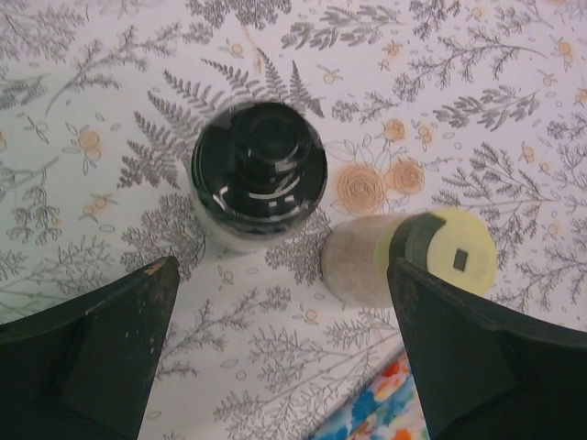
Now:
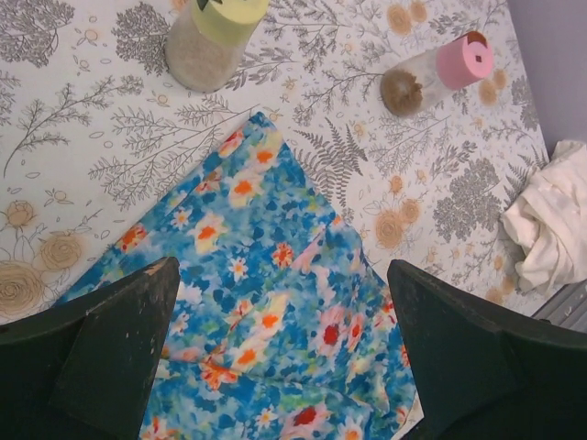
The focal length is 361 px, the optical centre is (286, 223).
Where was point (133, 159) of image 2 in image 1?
[267, 395]
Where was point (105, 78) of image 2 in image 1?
[248, 291]
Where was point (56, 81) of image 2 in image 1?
[196, 298]
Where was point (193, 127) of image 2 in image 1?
[343, 351]
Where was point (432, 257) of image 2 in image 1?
out of view
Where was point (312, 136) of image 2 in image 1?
hidden
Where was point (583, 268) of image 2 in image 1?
out of view
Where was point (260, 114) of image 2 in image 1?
hidden
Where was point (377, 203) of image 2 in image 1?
out of view
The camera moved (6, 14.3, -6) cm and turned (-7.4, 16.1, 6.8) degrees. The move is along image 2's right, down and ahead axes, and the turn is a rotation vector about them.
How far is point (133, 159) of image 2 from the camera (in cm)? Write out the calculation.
Match in image 1: (267, 395)
Lens distortion: small
Corrected for the turn = (267, 395) rotated by (7.4, -16.1, -6.8) degrees = (183, 354)
Shift in y = 354 − 159 = 195 px
Pixels from centre = 354 − 223 = 131 px
Depth = (focal length × move down − pixels from centre × move ahead) / shift = (361 × 14.3 − 131 × (-6)) / 195 = (5162.3 − (-786)) / 195 = 5948.3 / 195 = 30.5 cm
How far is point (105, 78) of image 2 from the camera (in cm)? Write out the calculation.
Match in image 1: (248, 291)
Lens distortion: small
Corrected for the turn = (248, 291) rotated by (7.4, -16.1, -6.8) degrees = (147, 257)
Shift in y = 257 − 78 = 179 px
Pixels from centre = 257 − 223 = 34 px
Depth = (focal length × move down − pixels from centre × move ahead) / shift = (361 × 14.3 − 34 × (-6)) / 179 = (5162.3 − (-204)) / 179 = 5366.3 / 179 = 30.0 cm
